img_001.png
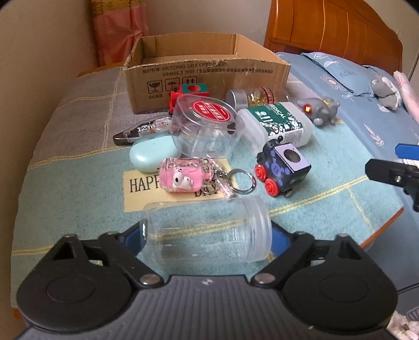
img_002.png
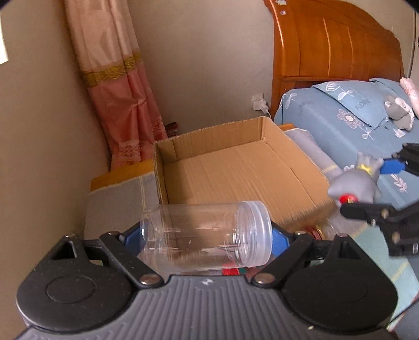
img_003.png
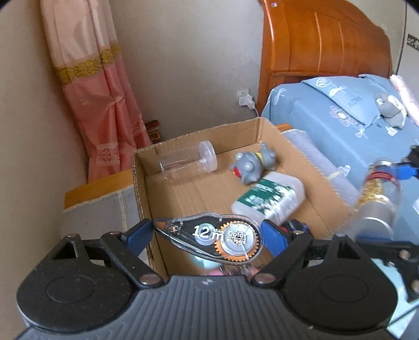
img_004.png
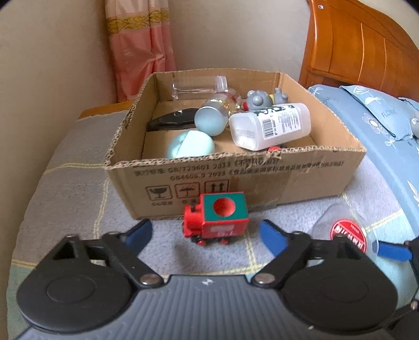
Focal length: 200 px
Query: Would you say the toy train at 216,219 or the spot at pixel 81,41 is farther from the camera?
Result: The spot at pixel 81,41.
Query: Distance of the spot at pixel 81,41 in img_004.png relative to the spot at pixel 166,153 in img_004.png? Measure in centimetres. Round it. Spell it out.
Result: Forty-eight centimetres.
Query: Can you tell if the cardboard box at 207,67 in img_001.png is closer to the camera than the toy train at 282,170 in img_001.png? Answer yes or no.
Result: No.
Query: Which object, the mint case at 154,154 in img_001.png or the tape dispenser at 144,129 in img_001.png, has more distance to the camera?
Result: The tape dispenser.
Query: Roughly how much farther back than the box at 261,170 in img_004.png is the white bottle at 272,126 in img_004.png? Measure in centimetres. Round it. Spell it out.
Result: Four centimetres.
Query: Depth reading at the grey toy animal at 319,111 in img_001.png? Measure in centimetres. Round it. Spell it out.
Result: Twenty-five centimetres.
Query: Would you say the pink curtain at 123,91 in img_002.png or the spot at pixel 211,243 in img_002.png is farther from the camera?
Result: The pink curtain at 123,91 in img_002.png.
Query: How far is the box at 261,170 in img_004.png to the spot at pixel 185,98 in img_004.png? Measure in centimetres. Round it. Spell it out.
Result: Twenty-three centimetres.
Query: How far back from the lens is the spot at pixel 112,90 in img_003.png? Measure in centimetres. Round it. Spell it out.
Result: Fifty-two centimetres.
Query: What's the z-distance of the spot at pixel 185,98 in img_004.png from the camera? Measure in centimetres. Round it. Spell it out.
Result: Thirty-two centimetres.
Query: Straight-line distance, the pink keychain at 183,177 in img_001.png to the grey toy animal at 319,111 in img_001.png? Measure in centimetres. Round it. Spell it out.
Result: Twenty-three centimetres.
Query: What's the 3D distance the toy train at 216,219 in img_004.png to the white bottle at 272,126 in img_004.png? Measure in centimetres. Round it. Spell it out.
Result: Eleven centimetres.
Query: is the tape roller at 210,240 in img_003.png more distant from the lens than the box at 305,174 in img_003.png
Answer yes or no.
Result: No.
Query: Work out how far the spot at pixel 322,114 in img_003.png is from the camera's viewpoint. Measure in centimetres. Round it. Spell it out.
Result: Sixty-nine centimetres.
